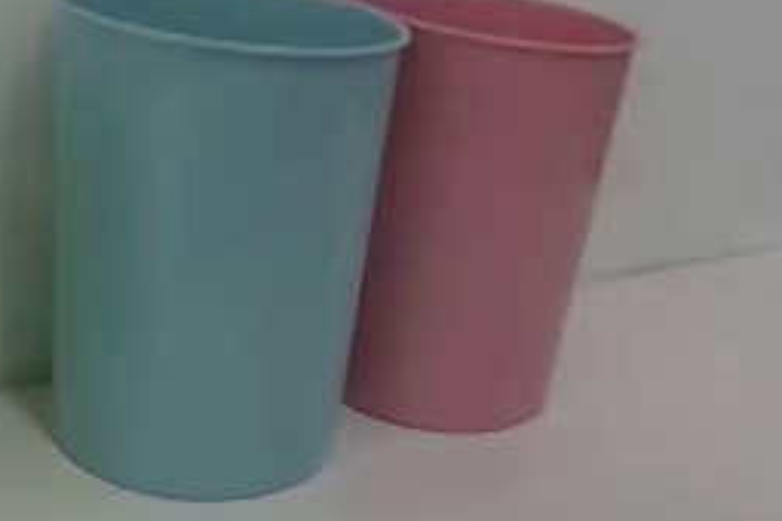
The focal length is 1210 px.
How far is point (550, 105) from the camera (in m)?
0.614
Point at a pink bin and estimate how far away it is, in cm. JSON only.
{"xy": [495, 148], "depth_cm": 61.9}
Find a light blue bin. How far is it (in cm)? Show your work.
Position in the image: (216, 194)
Endpoints: (57, 215), (360, 266)
Apparent size = sqrt((360 - 57)**2 + (266 - 215)**2) = 307 px
Physical size ~ 14.5 cm
Distance from the camera = focal length * physical size / apparent size = 1210 * 14.5 / 307 = 57.1 cm
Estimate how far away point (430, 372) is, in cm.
67.7
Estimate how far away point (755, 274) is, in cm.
102.6
